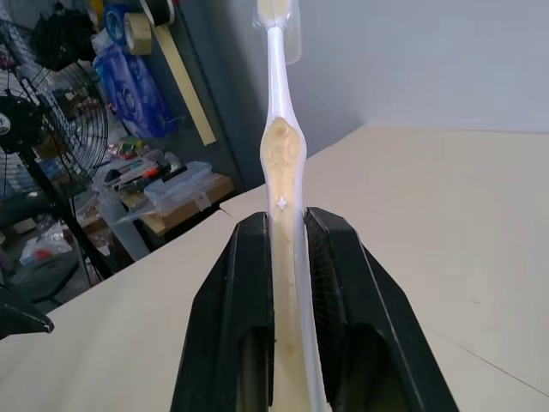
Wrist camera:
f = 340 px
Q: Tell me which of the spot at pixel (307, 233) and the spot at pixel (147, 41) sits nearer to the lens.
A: The spot at pixel (307, 233).
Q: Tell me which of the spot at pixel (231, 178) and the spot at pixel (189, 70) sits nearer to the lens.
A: The spot at pixel (189, 70).
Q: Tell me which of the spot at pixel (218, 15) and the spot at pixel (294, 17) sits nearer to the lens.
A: The spot at pixel (294, 17).
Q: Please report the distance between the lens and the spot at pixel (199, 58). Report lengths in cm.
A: 82 centimeters.
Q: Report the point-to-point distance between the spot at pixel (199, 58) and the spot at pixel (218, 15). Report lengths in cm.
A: 11 centimeters.
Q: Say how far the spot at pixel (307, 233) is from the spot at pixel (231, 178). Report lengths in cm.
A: 91 centimeters.
